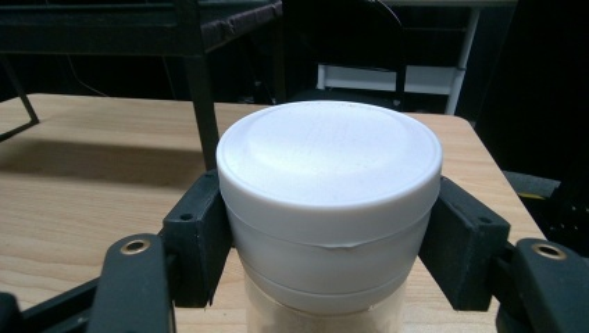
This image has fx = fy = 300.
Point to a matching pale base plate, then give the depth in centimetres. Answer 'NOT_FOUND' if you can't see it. NOT_FOUND
does the camera sit more than 300 centimetres from the point at [448, 28] nope
Say the depth of the jar at [329, 208]. In centimetres, please. Answer 'NOT_FOUND' if you can't see it. about 5.9 centimetres
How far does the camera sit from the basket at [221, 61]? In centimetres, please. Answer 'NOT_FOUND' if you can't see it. NOT_FOUND
How far is the point at [22, 276] from where the picture was taken? In centimetres, please. about 23.2 centimetres
